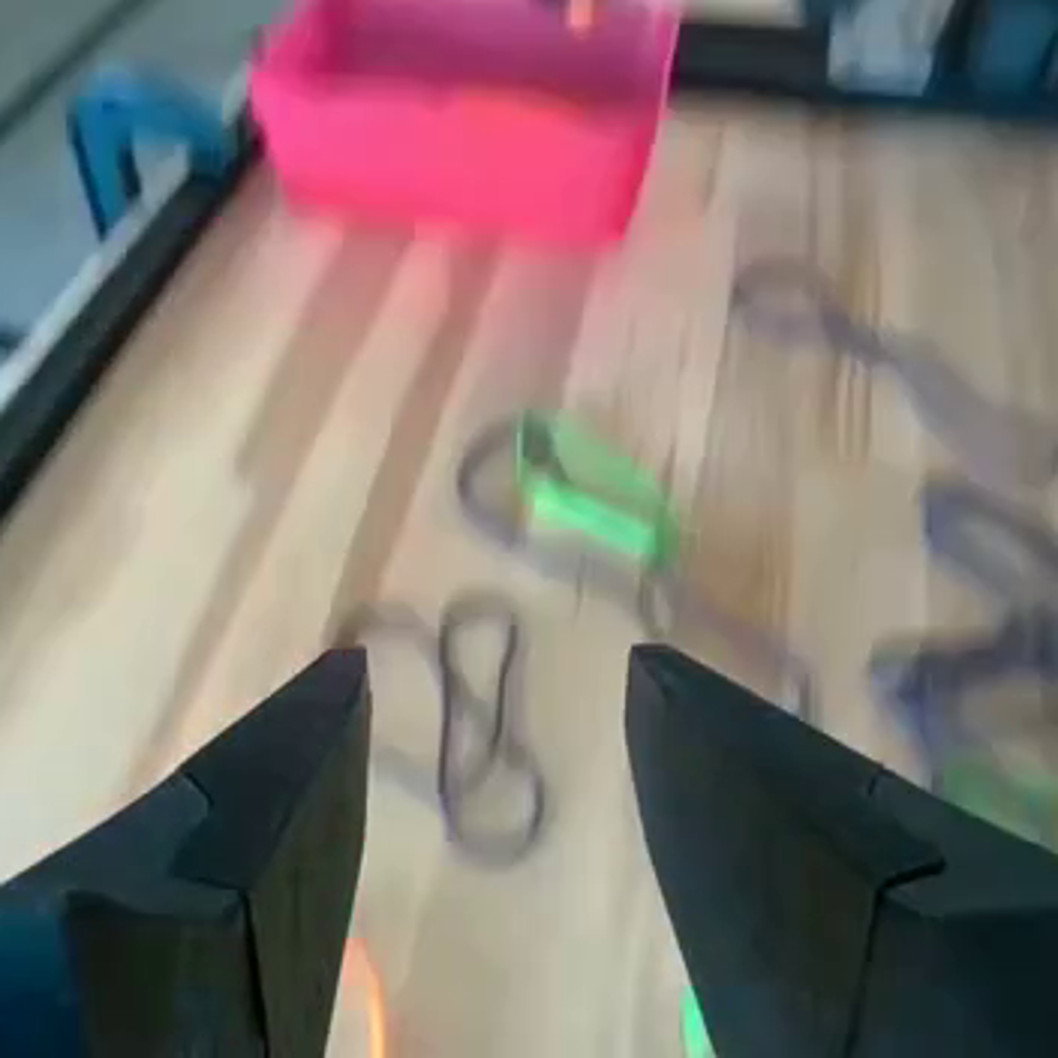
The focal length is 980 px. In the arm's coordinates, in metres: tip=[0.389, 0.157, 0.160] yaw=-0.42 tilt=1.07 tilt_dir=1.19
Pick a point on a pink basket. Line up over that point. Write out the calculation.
Pink basket: at (452, 112)
Where the gripper would land: below the image
Gap right in the image: about -0.005 m
Gap up in the image: about 0.367 m
Image right, in the arm's axes = (cos(yaw), sin(yaw)) = (cos(-0.42), sin(-0.42)) = (0.913, -0.408)
Image up, in the arm's axes = (-sin(yaw), cos(yaw)) = (0.408, 0.913)
Move = gap right * image right + gap up * image up = -0.005 * (0.913, -0.408) + 0.367 * (0.408, 0.913) = (0.145, 0.337) m
Goal = tip + move = (0.389, 0.157) + (0.145, 0.337) = (0.534, 0.494) m
Distance to move = sqrt(0.145^2 + 0.337^2) = 0.367 m
Lined up before moving (within 0.02 m)? 0.367 >= 0.02, so no
